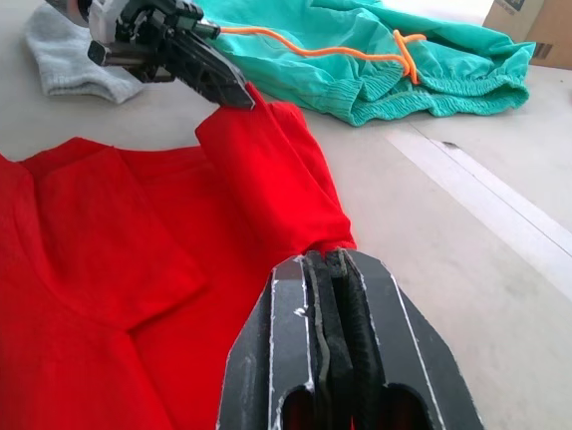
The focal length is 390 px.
Along the viewing direction, how far away is the spot at (x=321, y=310)? 0.070 m
Okay, the spot at (x=519, y=261) versus the spot at (x=339, y=254): which one's closer to the camera? the spot at (x=339, y=254)
Work out how far the spot at (x=448, y=241) is from the camera's viewpoint. 0.243 m
farther from camera: the spot at (x=399, y=18) or the spot at (x=442, y=265)? the spot at (x=399, y=18)
What is the true 3D distance from the spot at (x=133, y=2) to the spot at (x=339, y=254)? 0.245 m
